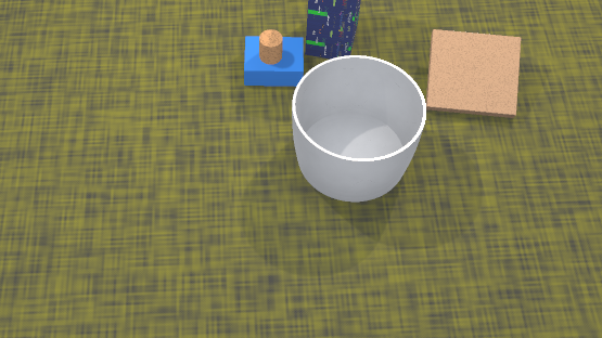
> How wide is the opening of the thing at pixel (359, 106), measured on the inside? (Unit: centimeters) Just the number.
12.9
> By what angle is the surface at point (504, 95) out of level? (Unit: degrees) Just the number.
23
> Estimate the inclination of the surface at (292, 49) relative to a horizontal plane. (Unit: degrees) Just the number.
0
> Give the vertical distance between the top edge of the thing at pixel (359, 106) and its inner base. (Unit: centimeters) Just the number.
8.4
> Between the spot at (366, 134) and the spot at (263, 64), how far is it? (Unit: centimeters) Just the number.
14.2
